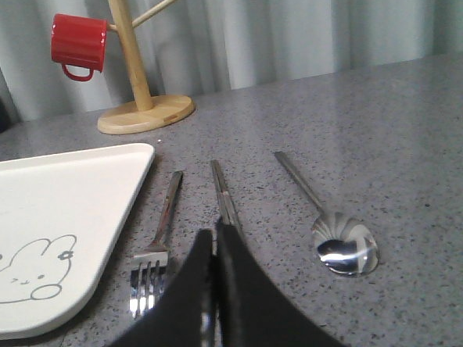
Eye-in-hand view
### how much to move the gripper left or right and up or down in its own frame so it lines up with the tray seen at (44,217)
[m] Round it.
Move the gripper 0.15 metres to the left and 0.11 metres down.

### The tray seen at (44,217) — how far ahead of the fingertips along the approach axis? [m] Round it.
0.21 metres along the approach axis.

